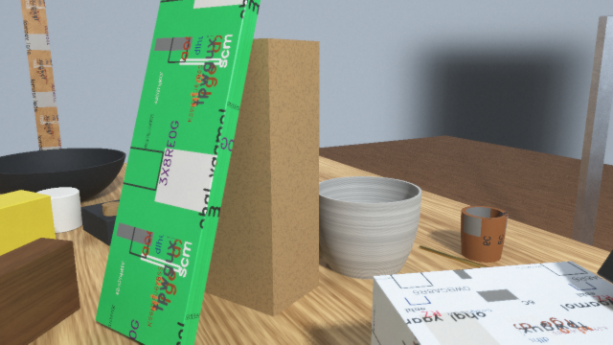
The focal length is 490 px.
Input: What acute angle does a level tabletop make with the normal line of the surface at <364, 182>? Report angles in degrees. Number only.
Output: 1
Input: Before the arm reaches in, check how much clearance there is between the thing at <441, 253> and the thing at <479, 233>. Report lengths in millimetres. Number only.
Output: 8
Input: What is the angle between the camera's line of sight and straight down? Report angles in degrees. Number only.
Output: 77
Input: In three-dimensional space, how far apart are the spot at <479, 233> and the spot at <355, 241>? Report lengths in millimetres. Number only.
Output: 118
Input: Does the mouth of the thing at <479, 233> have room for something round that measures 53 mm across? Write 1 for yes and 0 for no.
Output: 0
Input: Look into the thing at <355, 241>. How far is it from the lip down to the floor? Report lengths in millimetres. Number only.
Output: 62
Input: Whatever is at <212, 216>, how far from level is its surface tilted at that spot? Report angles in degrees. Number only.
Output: 90
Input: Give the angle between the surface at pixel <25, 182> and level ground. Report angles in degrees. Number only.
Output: 66
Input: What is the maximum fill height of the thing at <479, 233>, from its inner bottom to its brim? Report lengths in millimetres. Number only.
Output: 33
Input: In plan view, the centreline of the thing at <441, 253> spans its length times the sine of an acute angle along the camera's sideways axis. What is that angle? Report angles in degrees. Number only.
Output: 42
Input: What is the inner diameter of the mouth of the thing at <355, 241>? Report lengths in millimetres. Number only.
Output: 85
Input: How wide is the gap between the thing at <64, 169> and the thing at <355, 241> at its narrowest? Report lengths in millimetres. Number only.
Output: 293
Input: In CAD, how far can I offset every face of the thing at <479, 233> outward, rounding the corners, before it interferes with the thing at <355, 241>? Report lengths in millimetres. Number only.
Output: 45
